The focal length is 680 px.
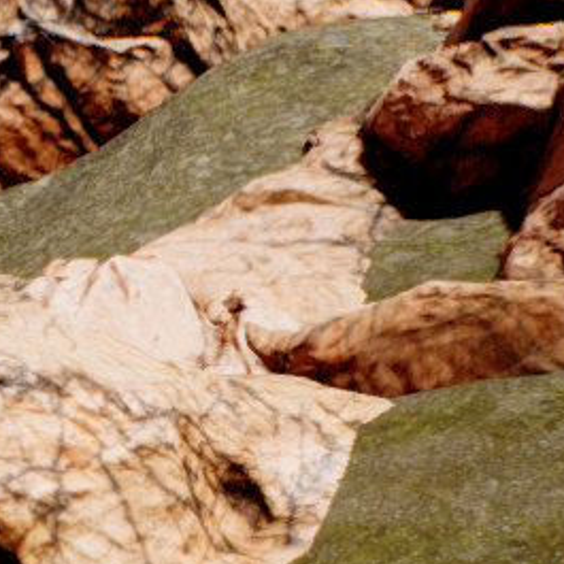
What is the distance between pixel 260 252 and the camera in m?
21.8

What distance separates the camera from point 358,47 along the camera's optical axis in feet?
145

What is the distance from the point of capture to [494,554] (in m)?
9.10

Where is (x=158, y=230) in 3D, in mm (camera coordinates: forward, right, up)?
(26686, -4885, 1934)

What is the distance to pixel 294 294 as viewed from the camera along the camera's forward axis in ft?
62.8

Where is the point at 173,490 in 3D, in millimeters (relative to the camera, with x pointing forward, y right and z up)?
(9344, -1540, -2981)

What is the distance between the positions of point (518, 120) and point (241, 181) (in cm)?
1066

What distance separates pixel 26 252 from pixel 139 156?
29.4ft

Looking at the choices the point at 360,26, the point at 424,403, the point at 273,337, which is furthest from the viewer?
the point at 360,26

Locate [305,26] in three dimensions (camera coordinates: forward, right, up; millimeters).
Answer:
(56744, 1135, 18910)

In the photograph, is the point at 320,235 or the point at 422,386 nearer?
the point at 422,386

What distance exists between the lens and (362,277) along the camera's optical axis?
2023 cm

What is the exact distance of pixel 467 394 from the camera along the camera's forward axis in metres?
12.8

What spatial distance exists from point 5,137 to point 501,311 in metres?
40.3

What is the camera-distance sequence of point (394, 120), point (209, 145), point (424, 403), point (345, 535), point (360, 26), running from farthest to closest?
1. point (360, 26)
2. point (209, 145)
3. point (394, 120)
4. point (424, 403)
5. point (345, 535)

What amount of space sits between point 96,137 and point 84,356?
3884 centimetres

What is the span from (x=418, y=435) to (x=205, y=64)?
136ft

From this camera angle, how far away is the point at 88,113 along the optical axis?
4622 cm

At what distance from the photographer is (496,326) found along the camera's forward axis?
13.2 metres

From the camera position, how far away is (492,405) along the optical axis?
12175 mm

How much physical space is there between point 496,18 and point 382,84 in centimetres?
1340

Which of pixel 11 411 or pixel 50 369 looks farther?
pixel 50 369

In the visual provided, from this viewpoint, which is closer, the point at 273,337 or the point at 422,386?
the point at 422,386
